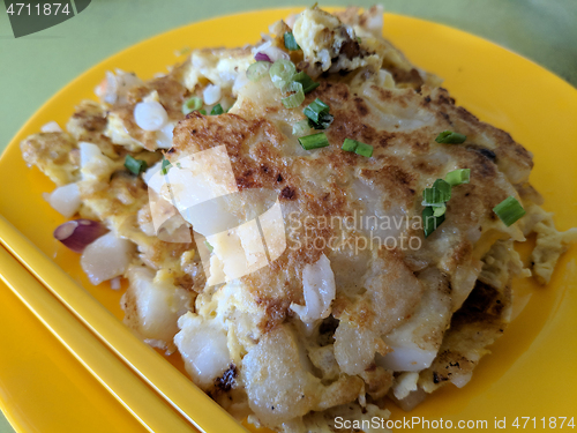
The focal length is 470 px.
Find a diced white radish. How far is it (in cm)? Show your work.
Location: (202, 349)
Edges: (189, 313), (214, 381)
Size in the image = sqrt((214 - 189)^2 + (381 - 313)^2) = 72 px
Physical size ≈ 1.9 cm
Depth = focal length * physical size / size in the image = 470 * 1.9 / 72 = 12.4 cm
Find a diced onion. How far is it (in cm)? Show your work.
Location: (79, 233)
Edges: (54, 237), (107, 229)
Size in the image = sqrt((107 - 54)^2 + (237 - 229)^2) = 54 px
Physical size ≈ 1.8 cm
Depth = focal length * physical size / size in the image = 470 * 1.8 / 54 = 15.7 cm
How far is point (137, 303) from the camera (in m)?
0.14
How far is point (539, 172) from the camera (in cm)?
16.7
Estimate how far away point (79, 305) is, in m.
0.13
